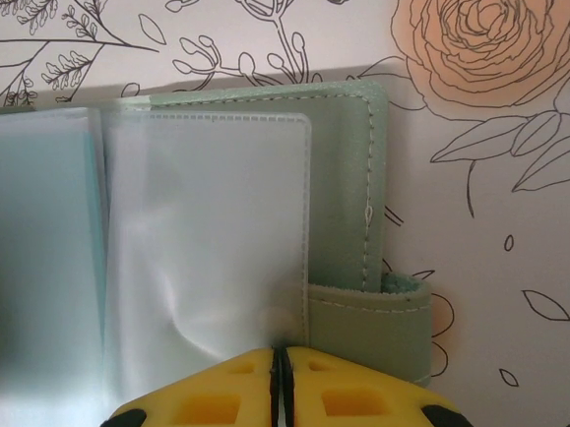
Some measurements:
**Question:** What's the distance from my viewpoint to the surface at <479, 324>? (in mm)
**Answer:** The depth is 84 millimetres.

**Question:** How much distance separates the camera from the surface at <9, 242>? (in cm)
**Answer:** 10.6 centimetres.

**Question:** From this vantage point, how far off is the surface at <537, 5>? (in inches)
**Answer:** About 3.0 inches from the camera.

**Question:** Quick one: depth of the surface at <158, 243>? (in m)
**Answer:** The surface at <158, 243> sits about 0.096 metres away.

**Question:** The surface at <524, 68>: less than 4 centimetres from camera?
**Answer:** nope

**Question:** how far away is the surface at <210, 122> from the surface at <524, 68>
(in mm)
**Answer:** Somewhere around 67 millimetres.

